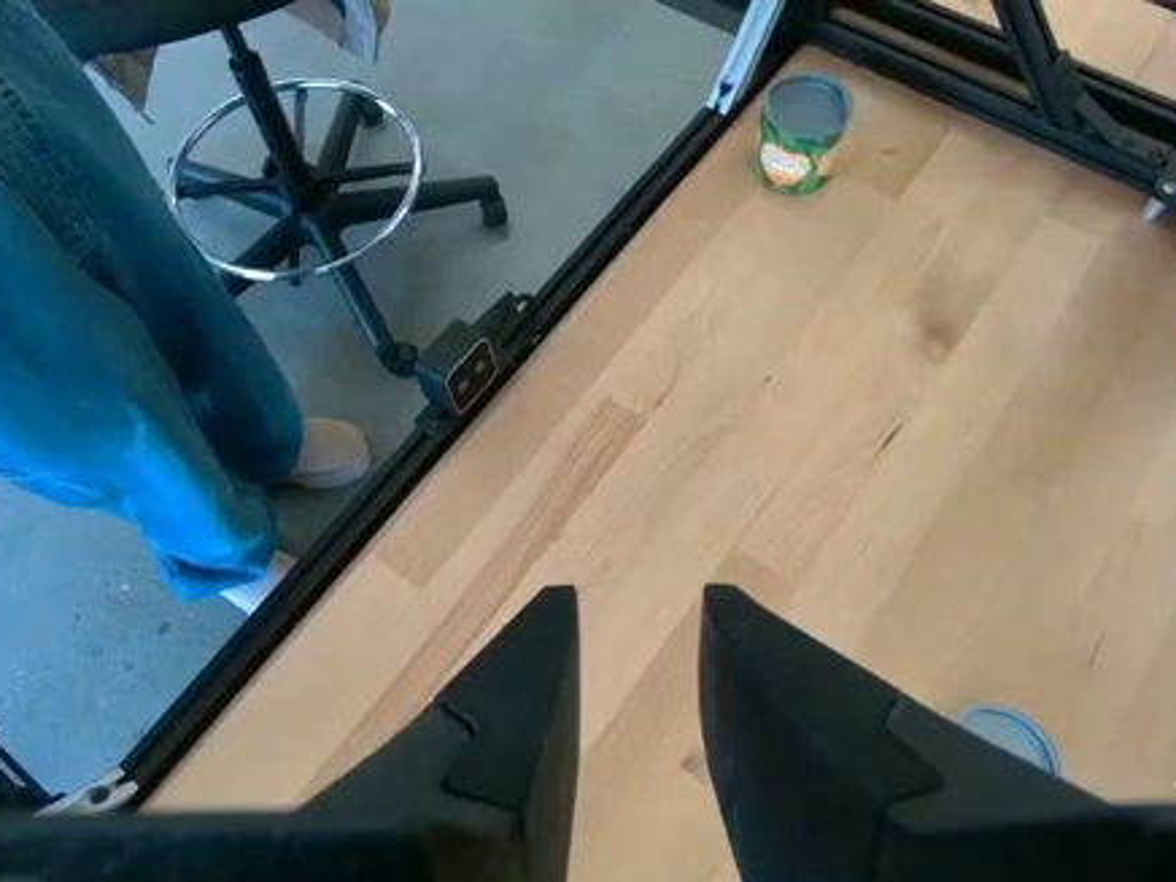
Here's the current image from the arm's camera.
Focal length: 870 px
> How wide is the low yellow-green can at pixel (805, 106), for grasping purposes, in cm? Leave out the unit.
5.5
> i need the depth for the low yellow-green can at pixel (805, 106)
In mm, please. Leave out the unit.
623
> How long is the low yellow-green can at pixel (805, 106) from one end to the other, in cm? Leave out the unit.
8.1
